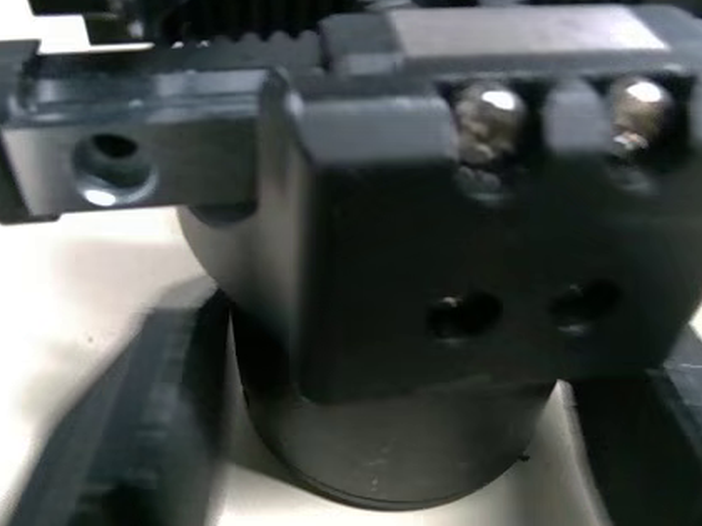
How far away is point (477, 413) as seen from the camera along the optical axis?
0.08 meters

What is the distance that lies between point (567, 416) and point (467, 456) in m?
0.03

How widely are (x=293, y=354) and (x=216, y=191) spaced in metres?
0.02

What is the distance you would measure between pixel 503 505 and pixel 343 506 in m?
0.02

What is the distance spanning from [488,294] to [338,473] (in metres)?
0.04

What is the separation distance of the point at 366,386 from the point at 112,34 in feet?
0.13

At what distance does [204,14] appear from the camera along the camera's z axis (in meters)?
0.06

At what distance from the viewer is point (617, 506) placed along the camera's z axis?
0.07m

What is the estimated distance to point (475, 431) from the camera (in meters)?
0.08

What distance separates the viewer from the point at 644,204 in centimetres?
5.3

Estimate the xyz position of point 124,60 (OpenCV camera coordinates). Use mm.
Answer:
(-20, -18, 57)

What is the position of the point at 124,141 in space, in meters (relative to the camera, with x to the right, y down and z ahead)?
(-0.020, -0.011, 0.058)

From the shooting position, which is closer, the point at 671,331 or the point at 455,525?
the point at 671,331

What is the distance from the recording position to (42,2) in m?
0.06

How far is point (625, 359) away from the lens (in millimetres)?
63

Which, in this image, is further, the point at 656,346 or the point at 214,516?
the point at 214,516

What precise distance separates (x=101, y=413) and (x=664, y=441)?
2.18 inches

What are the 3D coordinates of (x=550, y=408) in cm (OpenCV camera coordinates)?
(3.1, 2.2, 10.3)

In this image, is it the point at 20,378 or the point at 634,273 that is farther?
the point at 20,378

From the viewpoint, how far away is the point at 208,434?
7.4cm

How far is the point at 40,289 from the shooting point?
0.12 metres
